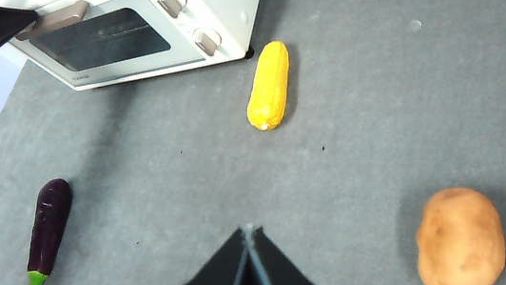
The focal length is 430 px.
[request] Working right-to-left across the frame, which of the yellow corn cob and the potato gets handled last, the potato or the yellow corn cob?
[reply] the yellow corn cob
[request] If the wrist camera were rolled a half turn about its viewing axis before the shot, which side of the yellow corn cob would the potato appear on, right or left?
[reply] left
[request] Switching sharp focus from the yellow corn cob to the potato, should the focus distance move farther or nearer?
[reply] nearer
